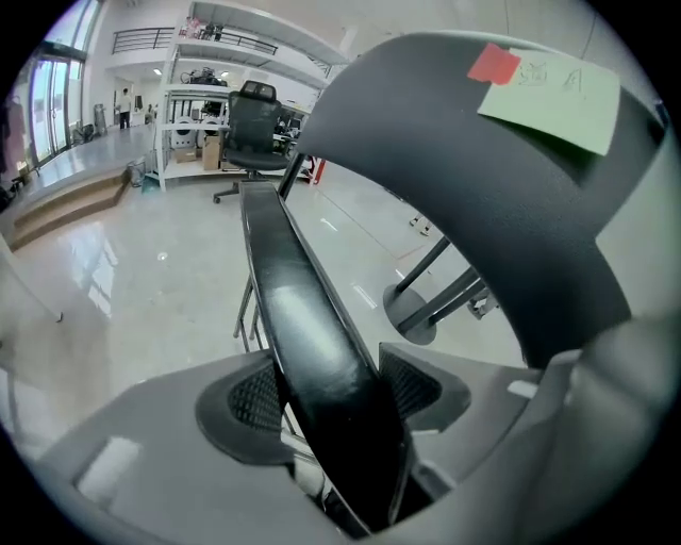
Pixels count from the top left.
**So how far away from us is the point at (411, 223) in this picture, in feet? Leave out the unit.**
9.8

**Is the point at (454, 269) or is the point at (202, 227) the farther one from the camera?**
point at (454, 269)

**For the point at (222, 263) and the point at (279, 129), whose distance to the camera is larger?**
point at (279, 129)

